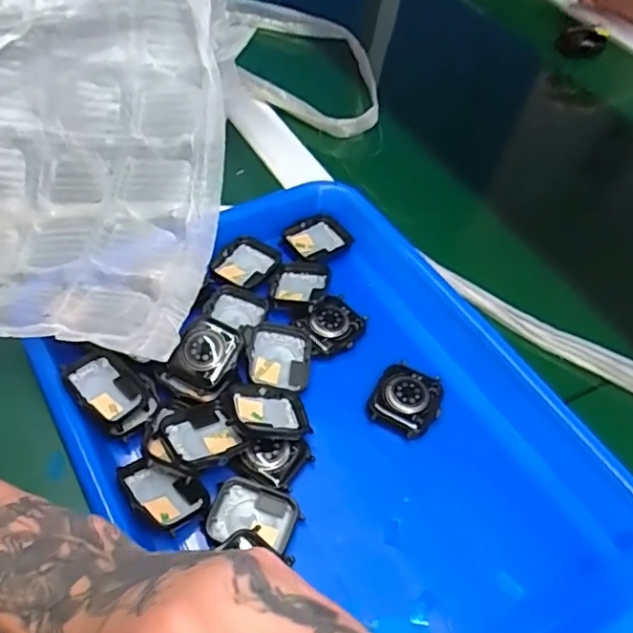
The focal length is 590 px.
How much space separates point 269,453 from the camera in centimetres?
31.2

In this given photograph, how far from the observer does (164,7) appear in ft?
1.30

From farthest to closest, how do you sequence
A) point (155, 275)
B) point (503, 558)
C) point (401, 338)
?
1. point (401, 338)
2. point (155, 275)
3. point (503, 558)

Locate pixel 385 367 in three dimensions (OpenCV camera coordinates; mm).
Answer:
(40, 34, 367)

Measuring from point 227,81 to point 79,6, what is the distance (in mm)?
121

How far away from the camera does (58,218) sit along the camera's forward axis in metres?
0.38

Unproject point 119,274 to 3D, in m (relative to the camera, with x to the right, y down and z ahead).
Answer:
(-0.118, -0.023, 0.344)

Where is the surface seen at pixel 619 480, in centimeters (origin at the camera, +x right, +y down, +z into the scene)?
(15.7, 8.9, 32.0)

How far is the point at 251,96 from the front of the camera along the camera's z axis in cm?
54.1

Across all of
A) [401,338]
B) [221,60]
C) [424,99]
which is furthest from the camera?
[424,99]

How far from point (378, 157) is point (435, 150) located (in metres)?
0.15

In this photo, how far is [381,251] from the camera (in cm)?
41.7

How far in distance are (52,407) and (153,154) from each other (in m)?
0.18

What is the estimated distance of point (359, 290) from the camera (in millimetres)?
403

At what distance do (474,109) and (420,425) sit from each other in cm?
124.3

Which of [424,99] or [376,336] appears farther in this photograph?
[424,99]

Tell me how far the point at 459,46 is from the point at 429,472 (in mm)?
1071

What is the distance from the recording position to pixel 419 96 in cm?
133.1

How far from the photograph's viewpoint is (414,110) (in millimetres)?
1374

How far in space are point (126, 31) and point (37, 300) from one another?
188mm

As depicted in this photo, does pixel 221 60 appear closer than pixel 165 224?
No

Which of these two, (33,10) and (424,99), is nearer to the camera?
(33,10)

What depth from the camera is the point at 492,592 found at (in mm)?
295
